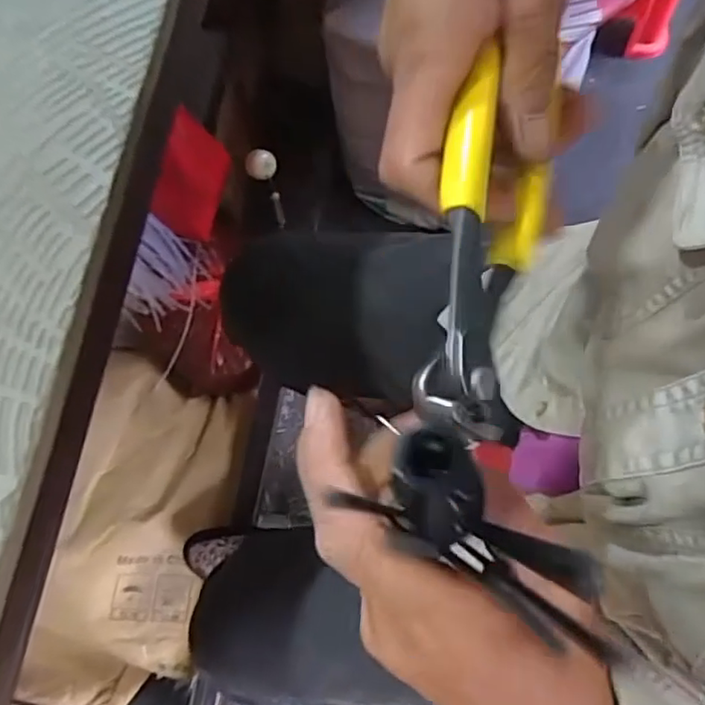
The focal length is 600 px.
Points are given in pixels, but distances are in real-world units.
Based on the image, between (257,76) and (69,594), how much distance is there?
0.953 meters

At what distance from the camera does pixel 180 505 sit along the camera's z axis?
0.892 meters

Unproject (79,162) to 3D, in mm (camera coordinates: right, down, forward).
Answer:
(-132, -92, 288)

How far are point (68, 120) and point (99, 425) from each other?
2.402 feet

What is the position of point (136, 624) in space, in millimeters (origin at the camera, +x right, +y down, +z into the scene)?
(-316, 397, 872)

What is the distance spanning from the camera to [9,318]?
0.269 m

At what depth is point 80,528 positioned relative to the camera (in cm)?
87.6

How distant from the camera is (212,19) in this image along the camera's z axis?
1102 millimetres

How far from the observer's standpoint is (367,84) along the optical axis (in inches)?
34.87

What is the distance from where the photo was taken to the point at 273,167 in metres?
0.817

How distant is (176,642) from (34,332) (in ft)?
2.486

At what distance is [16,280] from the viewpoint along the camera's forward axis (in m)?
0.273

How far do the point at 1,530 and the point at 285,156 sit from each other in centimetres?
97.7

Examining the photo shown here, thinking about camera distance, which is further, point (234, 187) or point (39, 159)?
point (234, 187)

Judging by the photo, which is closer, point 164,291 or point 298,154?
point 164,291

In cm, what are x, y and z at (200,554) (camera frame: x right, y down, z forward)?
(-20.9, 27.8, 82.5)

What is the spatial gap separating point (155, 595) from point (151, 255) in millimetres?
498

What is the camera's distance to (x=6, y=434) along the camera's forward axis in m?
0.255

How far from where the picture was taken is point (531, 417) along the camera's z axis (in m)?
0.408

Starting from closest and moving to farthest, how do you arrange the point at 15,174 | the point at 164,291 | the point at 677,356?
the point at 677,356 < the point at 15,174 < the point at 164,291

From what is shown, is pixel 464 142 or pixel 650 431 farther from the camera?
pixel 650 431

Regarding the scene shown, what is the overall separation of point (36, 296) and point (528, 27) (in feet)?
0.749

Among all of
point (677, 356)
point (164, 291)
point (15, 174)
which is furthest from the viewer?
point (164, 291)
